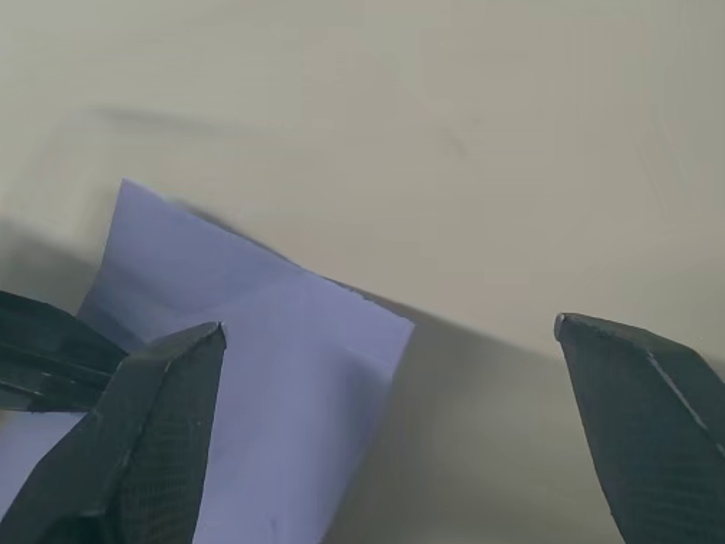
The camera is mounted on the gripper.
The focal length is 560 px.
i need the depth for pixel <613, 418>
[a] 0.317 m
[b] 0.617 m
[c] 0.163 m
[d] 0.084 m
d
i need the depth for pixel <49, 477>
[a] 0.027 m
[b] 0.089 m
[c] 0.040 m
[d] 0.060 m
d
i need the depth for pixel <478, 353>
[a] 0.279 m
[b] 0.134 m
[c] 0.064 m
b
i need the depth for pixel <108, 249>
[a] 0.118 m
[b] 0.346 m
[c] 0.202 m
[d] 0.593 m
c
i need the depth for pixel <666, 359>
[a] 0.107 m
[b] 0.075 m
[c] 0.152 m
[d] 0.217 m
b
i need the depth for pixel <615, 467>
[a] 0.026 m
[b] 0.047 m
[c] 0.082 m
c
